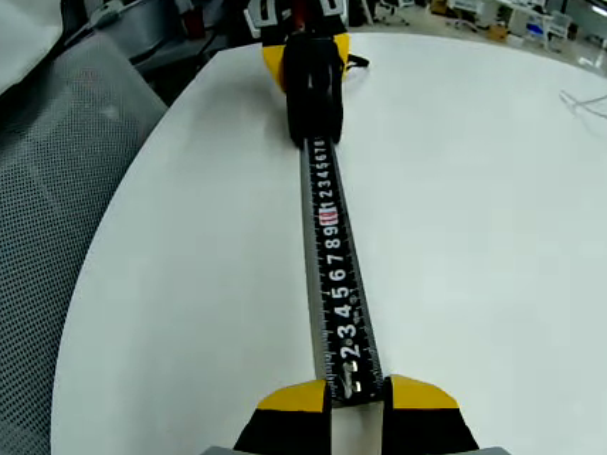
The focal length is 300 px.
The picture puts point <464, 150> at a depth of 22.1 cm.
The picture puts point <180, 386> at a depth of 13.2 cm.
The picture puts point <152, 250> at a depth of 18.9 cm.
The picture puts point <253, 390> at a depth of 12.8 cm.
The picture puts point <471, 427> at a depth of 10.0 cm.
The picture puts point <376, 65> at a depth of 34.7 cm.
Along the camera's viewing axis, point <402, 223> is 18.0 cm out.
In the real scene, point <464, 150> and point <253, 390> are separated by 23.4 cm, point to point.
